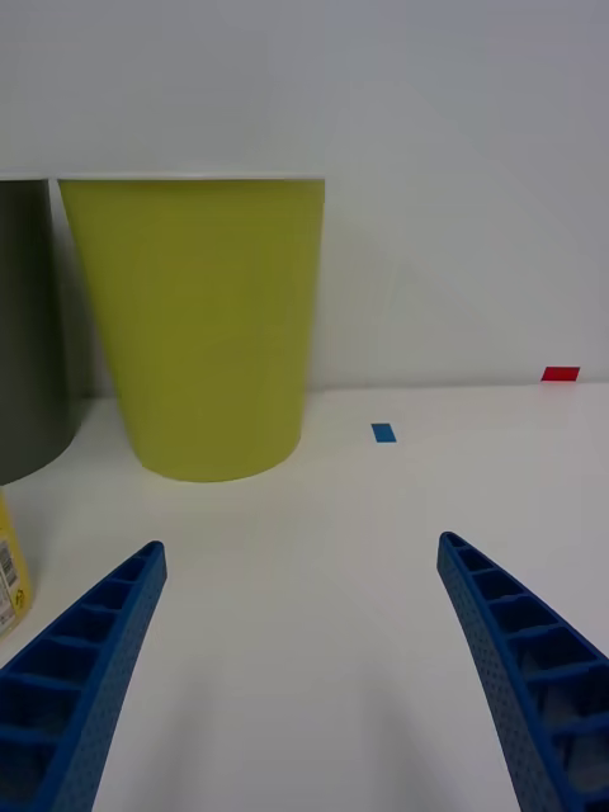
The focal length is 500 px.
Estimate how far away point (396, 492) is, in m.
0.396
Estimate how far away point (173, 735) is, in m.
0.225
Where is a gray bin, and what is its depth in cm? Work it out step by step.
Position in the image: (37, 415)
Edge pixels: (37, 182), (37, 468)
Apparent size = 468 - 182 = 286 px
Real size ≈ 22.7 cm
Depth = focal length * real size / apparent size = 500 * 22.7 / 286 = 39.7 cm
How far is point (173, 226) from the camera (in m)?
0.303
